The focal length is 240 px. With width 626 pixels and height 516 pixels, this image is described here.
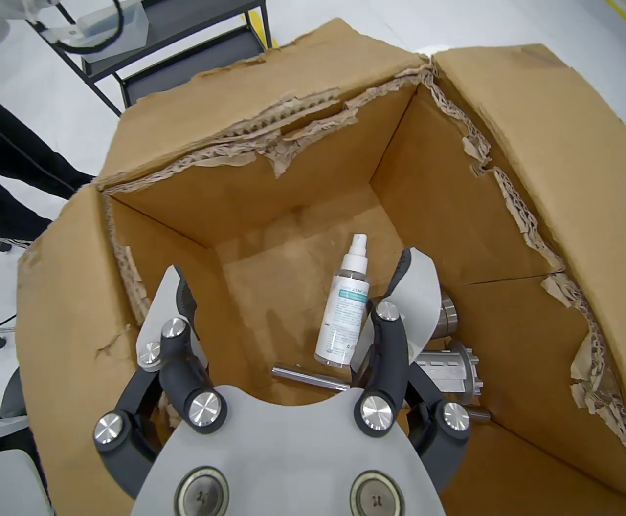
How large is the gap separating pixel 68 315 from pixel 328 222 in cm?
23.7

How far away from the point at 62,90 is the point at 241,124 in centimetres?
203.6

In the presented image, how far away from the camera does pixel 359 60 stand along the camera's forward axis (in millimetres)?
155

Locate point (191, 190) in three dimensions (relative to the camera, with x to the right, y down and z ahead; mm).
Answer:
(-81, -47, 179)

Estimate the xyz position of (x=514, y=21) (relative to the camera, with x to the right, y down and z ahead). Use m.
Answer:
(1.238, -1.319, 1.120)

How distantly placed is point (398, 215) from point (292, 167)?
133 millimetres

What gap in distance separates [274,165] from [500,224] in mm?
160

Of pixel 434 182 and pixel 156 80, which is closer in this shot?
pixel 434 182

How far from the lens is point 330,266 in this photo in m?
0.27

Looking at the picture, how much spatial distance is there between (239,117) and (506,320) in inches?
9.34

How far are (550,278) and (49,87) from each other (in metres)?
2.33

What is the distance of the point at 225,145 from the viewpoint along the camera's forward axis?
0.509ft

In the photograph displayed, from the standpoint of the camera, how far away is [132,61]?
0.91 meters

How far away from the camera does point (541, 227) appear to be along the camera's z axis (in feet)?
0.39

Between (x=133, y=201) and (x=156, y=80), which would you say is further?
(x=156, y=80)

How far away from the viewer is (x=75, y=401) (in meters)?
0.13

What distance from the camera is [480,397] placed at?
0.22 m

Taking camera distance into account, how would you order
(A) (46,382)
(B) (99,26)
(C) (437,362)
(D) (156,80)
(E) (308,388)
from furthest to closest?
(D) (156,80) > (B) (99,26) > (E) (308,388) > (C) (437,362) > (A) (46,382)

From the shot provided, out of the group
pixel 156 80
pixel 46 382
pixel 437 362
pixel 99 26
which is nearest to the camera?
pixel 46 382

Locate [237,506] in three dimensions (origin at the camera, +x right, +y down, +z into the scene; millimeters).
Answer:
(-15, 63, 55)

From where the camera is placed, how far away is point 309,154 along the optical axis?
7.41 inches

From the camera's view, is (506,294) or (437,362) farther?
(437,362)

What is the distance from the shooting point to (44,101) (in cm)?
131.3
